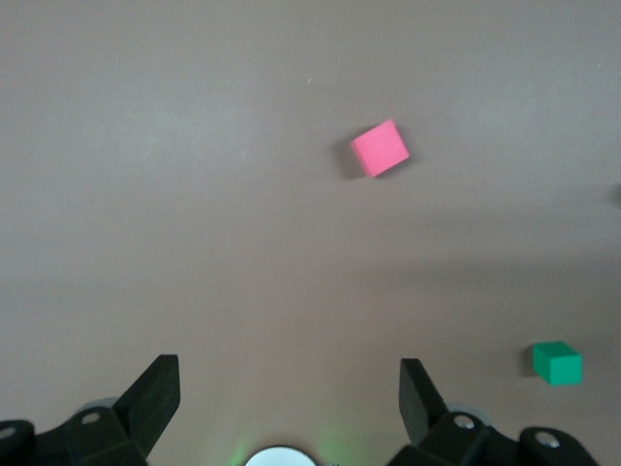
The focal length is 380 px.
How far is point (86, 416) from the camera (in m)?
0.10
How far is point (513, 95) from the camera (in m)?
0.57
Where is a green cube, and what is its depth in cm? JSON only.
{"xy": [557, 363], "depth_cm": 59.9}
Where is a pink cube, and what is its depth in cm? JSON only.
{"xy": [380, 149], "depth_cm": 53.5}
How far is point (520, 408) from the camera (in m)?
0.67
